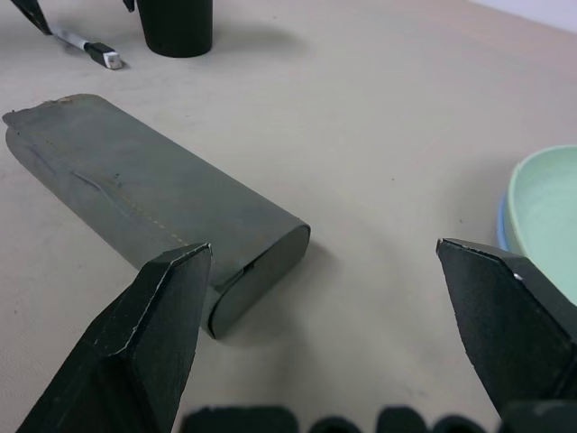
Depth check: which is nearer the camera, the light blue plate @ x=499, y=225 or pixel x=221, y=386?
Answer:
Pixel x=221, y=386
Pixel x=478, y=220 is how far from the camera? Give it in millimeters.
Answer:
187 mm
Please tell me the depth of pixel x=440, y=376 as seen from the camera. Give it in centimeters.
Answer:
12.7 cm
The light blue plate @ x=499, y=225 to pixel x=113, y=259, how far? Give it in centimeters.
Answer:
17.4 cm
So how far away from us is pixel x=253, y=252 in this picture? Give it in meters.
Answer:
0.123 m
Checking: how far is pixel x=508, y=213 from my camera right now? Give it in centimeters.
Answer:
15.4 cm
